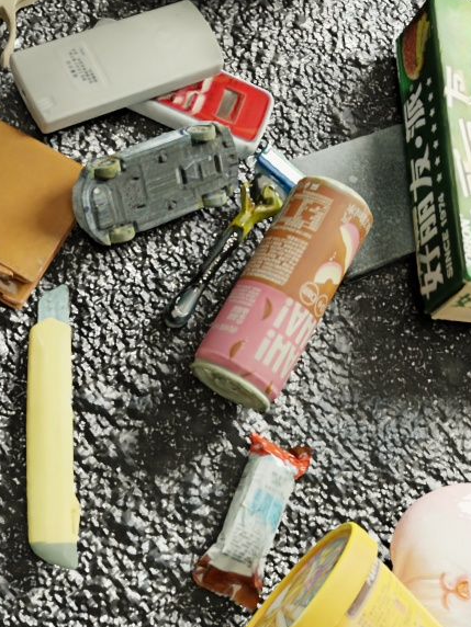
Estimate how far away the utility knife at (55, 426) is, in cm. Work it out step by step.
Edge pixels: (55, 287), (53, 564)
Physical span across the view ≈ 16.4 cm
Span in the image = √((55 − 53)² + (564 − 287)²) = 277 px
Focal length ≈ 1010 px
Distance from the camera = focal length × physical span ÷ span in the image = 1010 × 16.4 ÷ 277 = 59.8 cm
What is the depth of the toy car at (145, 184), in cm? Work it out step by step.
Edge pixels: (74, 214), (236, 154)
Physical span across the view ≈ 11.2 cm
Span in the image = √((236 − 74)² + (214 − 154)²) = 173 px
Distance from the camera = focal length × physical span ÷ span in the image = 1010 × 11.2 ÷ 173 = 65.4 cm
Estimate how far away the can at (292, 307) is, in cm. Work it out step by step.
Edge pixels: (341, 182), (222, 397)
Physical span across the view ≈ 15.5 cm
Span in the image = √((341 − 222)² + (397 − 182)²) = 246 px
Distance from the camera = focal length × physical span ÷ span in the image = 1010 × 15.5 ÷ 246 = 63.6 cm
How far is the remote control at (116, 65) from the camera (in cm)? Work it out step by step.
Edge pixels: (21, 98), (214, 33)
Physical span across the view ≈ 13.4 cm
Span in the image = √((214 − 21)² + (98 − 33)²) = 204 px
Distance from the camera = focal length × physical span ÷ span in the image = 1010 × 13.4 ÷ 204 = 66.3 cm
